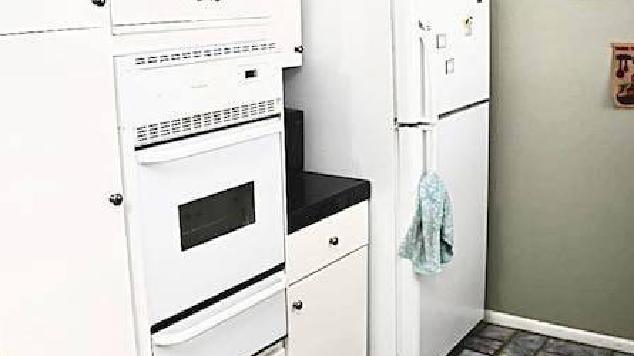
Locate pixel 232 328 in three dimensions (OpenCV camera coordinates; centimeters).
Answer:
(-25, 45, 229)

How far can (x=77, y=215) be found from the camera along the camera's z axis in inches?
71.7

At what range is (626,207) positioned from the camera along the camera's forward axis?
3.25 metres

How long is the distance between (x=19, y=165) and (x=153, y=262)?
1.55 ft

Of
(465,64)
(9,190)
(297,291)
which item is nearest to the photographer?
(9,190)

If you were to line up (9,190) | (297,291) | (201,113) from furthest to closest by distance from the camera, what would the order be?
(297,291)
(201,113)
(9,190)

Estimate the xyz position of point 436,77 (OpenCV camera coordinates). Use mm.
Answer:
(435, -367, 2837)

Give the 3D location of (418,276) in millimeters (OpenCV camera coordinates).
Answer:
(380, 374, 2934)

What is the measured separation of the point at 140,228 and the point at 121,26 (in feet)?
1.71

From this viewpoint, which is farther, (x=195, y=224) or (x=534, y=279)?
(x=534, y=279)

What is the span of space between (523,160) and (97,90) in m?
2.14

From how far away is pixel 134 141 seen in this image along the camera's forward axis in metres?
1.91

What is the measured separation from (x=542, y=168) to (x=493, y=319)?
0.76 meters

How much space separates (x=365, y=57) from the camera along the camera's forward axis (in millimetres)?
2776

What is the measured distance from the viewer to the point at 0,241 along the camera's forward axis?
167cm

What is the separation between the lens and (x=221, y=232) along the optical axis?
2213mm

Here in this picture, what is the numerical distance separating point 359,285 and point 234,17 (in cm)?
114

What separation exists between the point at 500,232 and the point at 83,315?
219 cm

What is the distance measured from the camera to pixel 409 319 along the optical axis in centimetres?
296

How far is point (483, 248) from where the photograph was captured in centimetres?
345

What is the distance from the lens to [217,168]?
7.07 ft

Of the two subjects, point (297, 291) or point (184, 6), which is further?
point (297, 291)

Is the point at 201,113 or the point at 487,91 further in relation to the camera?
the point at 487,91
